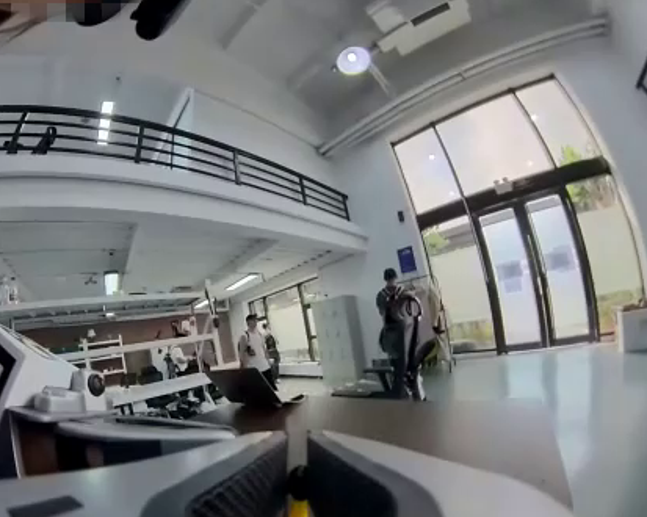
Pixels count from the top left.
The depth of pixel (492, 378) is two hundred forty-two centimetres.
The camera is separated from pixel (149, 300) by one hundred seventy-six centimetres.
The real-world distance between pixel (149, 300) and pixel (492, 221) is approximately four hundred eighty-seven centimetres.
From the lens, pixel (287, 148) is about four hundred twenty-eight centimetres away.
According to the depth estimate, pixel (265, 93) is four hundred sixteen centimetres from the camera.
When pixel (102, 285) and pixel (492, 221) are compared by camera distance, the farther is pixel (492, 221).
